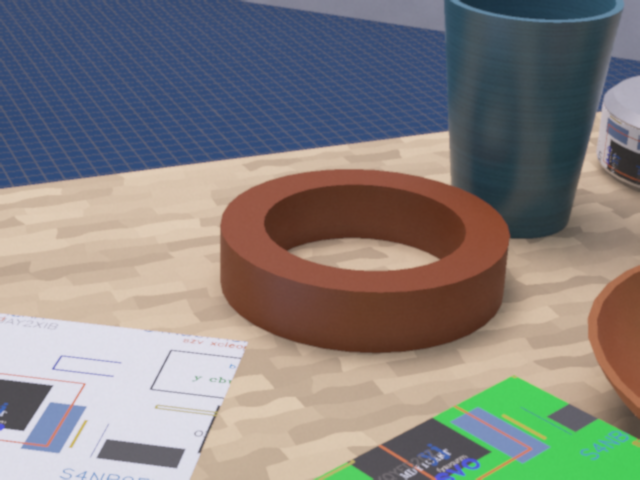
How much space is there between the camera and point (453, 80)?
1.792 feet

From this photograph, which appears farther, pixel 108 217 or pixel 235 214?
pixel 108 217

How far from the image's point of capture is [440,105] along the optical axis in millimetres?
2783

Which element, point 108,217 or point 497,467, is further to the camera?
point 108,217

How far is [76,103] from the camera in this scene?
8.910 ft

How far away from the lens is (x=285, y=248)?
1.777 feet

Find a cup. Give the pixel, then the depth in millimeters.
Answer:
[525,102], 528 millimeters

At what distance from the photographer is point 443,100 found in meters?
2.811

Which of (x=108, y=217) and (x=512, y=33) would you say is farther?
(x=108, y=217)

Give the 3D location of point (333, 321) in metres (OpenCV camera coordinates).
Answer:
(0.005, 0.028, 0.469)

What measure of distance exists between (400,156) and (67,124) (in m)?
2.048

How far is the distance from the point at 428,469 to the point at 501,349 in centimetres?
20.0

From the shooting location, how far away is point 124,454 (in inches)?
16.24

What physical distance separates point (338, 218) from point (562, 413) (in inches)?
10.03

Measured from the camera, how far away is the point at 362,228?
0.554 meters

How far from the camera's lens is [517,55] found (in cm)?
51.9

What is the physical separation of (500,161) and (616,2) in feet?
0.254

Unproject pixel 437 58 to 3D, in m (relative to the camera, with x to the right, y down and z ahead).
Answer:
(0.264, -0.408, 3.062)
